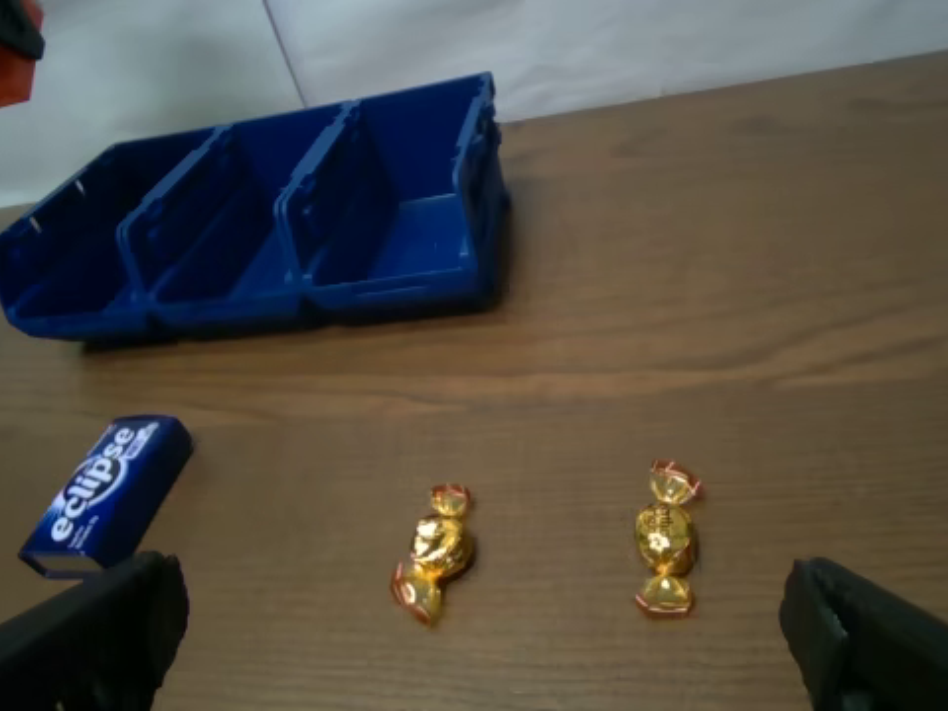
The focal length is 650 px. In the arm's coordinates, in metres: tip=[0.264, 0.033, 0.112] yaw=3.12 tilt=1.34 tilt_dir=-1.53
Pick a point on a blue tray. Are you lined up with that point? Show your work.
Blue tray: pixel (320, 210)
Spot straight below the gripper: below the picture
Gap right in the picture ≈ -0.122 m
Gap up in the picture ≈ 0.277 m
Picture right, in the arm's axes = (cos(yaw), sin(yaw)) = (cos(3.12), sin(3.12)) = (-1.000, 0.022)
Picture up, in the arm's axes = (-sin(yaw), cos(yaw)) = (-0.022, -1.000)
Move = gap right × picture right + gap up × picture up = -0.122 × (-1.000, 0.022) + 0.277 × (-0.022, -1.000) = (0.116, -0.280) m
Target = tip + move = (0.264, 0.033) + (0.116, -0.280) = (0.380, -0.247) m
Length of the move = √(0.116² + (-0.280)²) = 0.303 m
Lined up (within 0.02 m)? 0.303 ≥ 0.02, so no
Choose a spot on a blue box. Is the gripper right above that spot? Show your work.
Blue box: pixel (91, 526)
Spot straight below the gripper: below the picture
Gap right in the picture ≈ -0.200 m
Gap up in the picture ≈ 0.099 m
Picture right, in the arm's axes = (cos(yaw), sin(yaw)) = (cos(3.12), sin(3.12)) = (-1.000, 0.022)
Picture up, in the arm's axes = (-sin(yaw), cos(yaw)) = (-0.022, -1.000)
Move = gap right × picture right + gap up × picture up = -0.200 × (-1.000, 0.022) + 0.099 × (-0.022, -1.000) = (0.198, -0.103) m
Target = tip + move = (0.264, 0.033) + (0.198, -0.103) = (0.462, -0.070) m
Length of the move = √(0.198² + (-0.103)²) = 0.223 m
Lined up (within 0.02 m)? 0.223 ≥ 0.02, so no
